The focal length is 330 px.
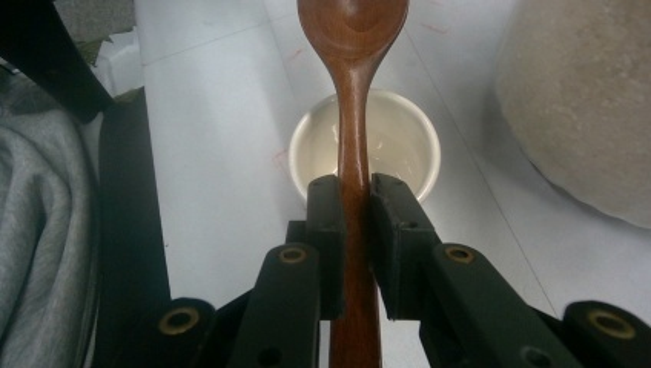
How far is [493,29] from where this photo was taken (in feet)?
0.770

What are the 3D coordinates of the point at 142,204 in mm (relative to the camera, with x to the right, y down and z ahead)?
(-158, 18, 287)

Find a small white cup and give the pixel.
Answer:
(367, 144)

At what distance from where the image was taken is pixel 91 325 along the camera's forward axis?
270mm

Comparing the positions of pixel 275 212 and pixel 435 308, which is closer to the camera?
pixel 435 308

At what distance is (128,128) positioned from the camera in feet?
1.096

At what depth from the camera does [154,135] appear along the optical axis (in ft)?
0.784

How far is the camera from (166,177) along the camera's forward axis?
226 millimetres

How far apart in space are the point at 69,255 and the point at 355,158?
0.273 metres

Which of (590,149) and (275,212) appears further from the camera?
(275,212)

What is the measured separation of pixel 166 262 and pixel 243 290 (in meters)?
0.055

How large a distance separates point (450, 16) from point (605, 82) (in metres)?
0.155

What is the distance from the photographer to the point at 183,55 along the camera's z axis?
10.23 inches

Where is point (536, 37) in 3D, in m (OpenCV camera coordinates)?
(0.091, -0.063, 0.142)

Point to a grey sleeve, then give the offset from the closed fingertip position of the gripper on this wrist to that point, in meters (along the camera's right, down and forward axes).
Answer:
(39, 230), offset (-0.234, 0.031, 0.148)

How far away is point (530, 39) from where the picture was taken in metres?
0.147

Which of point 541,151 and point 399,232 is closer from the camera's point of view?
point 399,232

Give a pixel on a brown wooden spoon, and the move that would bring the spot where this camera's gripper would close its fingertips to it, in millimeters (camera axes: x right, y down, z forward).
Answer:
(352,46), offset (0, -49, -10)

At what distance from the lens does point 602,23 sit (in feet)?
0.352
